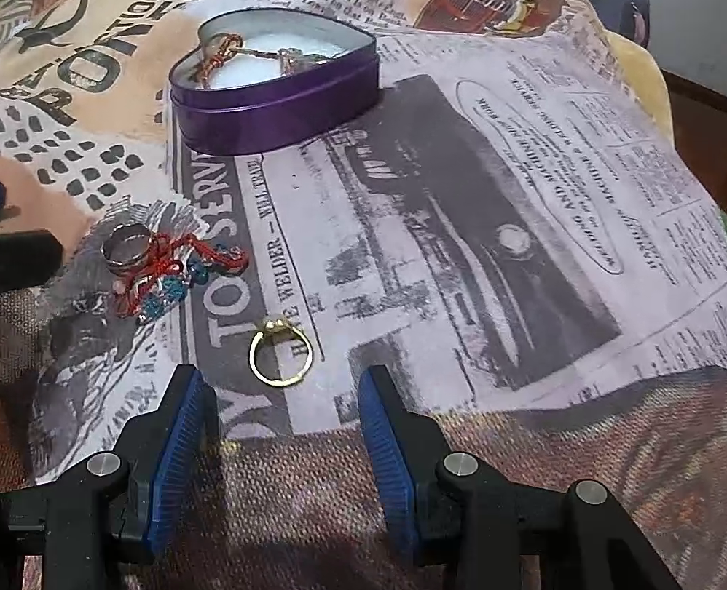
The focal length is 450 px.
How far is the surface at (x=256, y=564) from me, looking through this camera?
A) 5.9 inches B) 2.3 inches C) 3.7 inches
C) 3.7 inches

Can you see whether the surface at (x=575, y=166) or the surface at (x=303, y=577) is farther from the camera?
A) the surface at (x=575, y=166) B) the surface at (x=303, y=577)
A) the surface at (x=575, y=166)

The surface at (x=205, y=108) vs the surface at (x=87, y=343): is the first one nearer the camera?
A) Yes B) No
B) No

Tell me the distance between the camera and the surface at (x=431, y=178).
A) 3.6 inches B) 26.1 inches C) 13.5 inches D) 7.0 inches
D) 7.0 inches

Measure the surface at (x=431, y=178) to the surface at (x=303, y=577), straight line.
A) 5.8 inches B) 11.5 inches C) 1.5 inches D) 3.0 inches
A) 5.8 inches

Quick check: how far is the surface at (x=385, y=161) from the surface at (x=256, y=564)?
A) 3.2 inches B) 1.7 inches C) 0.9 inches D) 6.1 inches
D) 6.1 inches

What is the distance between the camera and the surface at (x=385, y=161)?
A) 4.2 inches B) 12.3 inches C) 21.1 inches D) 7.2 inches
D) 7.2 inches

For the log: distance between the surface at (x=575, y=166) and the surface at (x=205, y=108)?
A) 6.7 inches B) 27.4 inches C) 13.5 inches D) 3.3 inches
A) 6.7 inches

